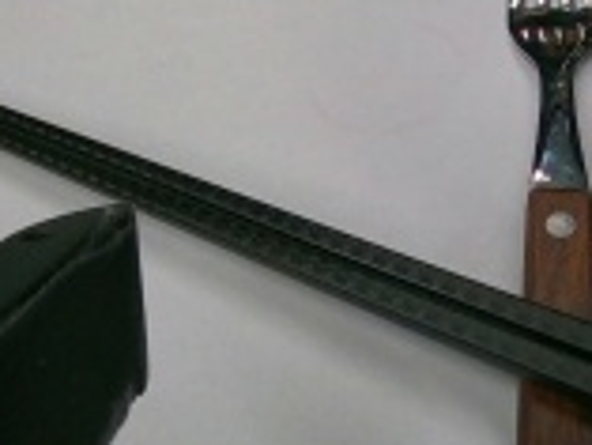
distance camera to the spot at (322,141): 19.1 centimeters
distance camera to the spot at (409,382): 15.1 centimeters
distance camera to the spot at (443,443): 14.3 centimeters
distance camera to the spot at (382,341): 15.8 centimeters
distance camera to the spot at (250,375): 16.0 centimeters
